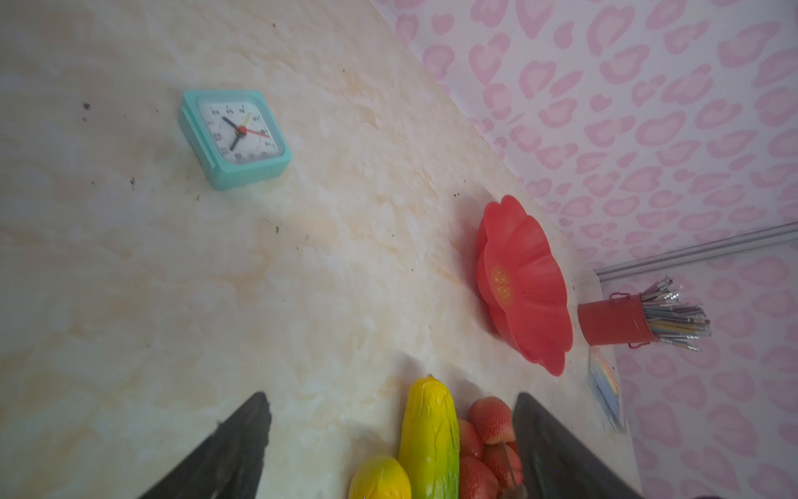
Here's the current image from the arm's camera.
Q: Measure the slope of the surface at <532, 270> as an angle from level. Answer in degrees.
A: 45
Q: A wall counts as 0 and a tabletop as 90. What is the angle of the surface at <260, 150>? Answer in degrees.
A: 88
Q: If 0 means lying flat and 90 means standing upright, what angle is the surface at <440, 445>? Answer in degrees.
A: 12
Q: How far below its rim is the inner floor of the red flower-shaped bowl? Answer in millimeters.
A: 48
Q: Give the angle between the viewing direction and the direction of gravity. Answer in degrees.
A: 46
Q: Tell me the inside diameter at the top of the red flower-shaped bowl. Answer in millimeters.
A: 230
